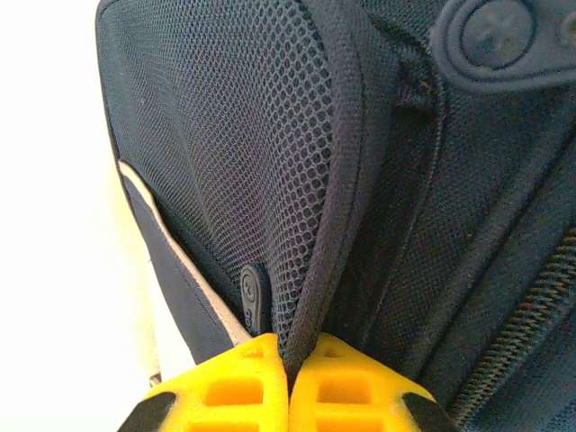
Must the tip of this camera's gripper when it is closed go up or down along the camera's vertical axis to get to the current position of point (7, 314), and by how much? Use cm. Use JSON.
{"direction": "down", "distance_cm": 9.8}

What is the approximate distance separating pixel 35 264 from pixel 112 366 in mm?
216

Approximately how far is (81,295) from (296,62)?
59.9cm

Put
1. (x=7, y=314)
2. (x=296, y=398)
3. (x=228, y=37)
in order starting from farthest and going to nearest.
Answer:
(x=7, y=314) > (x=228, y=37) > (x=296, y=398)

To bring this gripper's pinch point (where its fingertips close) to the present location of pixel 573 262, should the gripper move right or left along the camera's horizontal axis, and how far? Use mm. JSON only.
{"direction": "right", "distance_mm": 54}

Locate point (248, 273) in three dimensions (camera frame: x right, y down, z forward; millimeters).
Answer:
(-11, 15, 99)

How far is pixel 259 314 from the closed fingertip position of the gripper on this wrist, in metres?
0.013

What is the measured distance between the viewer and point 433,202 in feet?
0.248

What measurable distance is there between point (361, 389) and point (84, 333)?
613 millimetres

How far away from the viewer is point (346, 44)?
0.063 m

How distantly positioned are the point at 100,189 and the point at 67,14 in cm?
24.6

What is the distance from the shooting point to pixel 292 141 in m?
0.074

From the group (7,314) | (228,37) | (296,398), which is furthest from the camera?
(7,314)

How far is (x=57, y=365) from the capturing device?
1.776ft

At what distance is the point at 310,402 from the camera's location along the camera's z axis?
61mm

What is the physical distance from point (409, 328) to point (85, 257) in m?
0.574

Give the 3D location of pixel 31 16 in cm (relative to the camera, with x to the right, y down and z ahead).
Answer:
(-34.0, -26.8, 46.8)

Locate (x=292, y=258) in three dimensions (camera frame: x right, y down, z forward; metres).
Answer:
(0.001, 0.009, 0.080)

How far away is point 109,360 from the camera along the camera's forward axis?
59.2 centimetres

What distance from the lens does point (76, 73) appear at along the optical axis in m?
0.507

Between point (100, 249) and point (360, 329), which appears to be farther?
point (100, 249)

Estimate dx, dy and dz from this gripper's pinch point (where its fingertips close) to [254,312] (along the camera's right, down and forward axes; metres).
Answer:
(-0.010, -0.009, 0.006)

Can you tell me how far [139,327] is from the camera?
0.617m

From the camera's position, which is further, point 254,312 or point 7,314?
point 7,314

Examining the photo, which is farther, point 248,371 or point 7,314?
point 7,314

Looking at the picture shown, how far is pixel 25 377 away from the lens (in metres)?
0.516
